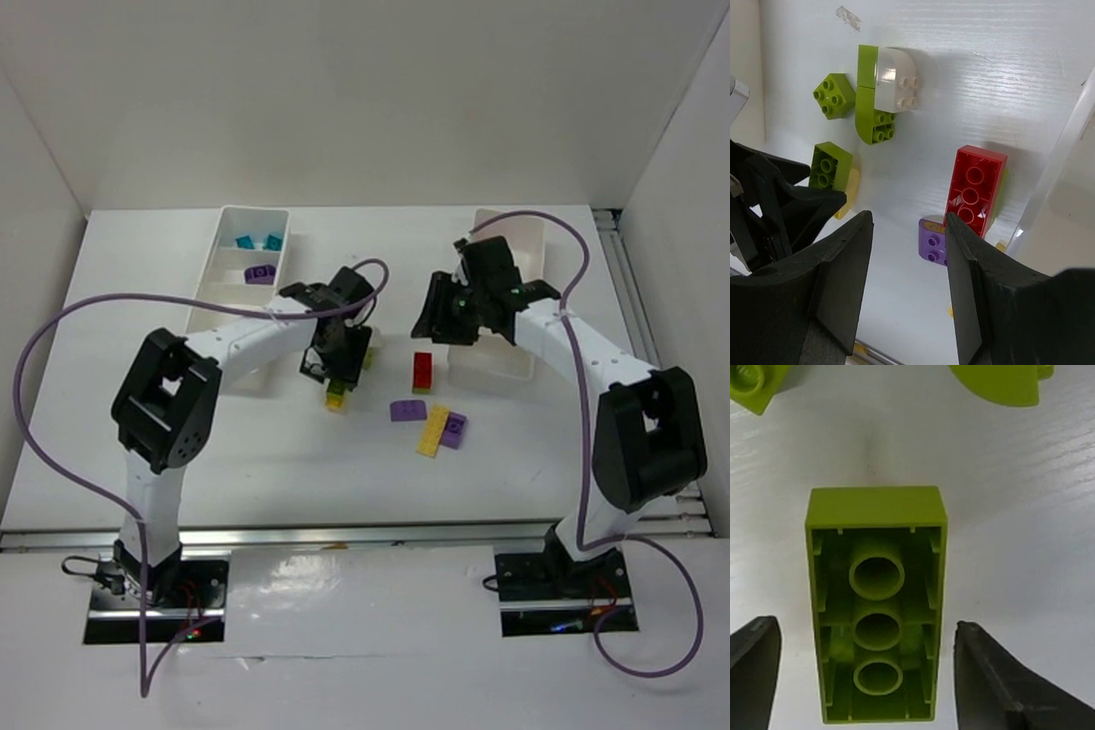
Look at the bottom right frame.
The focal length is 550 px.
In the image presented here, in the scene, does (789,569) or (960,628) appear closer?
(960,628)

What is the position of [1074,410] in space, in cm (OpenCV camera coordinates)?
(4.5, -3.8, 15.6)

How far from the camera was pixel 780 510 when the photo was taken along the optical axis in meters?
0.164

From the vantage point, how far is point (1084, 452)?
0.535 feet

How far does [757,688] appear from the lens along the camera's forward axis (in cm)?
12.4

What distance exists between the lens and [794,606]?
181 mm

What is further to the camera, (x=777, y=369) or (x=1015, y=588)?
(x=1015, y=588)

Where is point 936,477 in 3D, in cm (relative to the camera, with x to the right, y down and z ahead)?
(0.7, -2.0, 16.3)

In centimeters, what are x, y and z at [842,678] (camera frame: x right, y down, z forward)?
(-2.0, 3.7, 15.4)

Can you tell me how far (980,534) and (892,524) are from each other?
57 mm

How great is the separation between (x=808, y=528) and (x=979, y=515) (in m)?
0.066

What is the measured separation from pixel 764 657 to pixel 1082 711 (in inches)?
3.00

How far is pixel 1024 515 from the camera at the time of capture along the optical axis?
6.77 inches

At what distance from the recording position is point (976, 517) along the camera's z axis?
170mm

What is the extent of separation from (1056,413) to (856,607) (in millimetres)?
77

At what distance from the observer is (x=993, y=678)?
0.324 feet

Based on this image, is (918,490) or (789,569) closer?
(918,490)

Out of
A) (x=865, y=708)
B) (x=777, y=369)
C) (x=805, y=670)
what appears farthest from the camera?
(x=805, y=670)

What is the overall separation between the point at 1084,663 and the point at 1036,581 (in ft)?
0.143

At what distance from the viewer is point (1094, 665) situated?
0.206m

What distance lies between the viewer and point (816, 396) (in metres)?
0.148

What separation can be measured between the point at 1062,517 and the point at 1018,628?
0.044m

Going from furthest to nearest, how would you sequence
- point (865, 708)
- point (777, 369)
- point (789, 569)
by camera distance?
point (789, 569)
point (865, 708)
point (777, 369)
